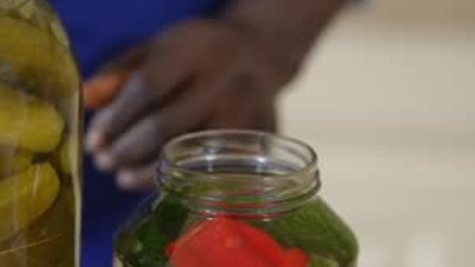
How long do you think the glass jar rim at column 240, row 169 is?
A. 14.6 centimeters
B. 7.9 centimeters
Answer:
B
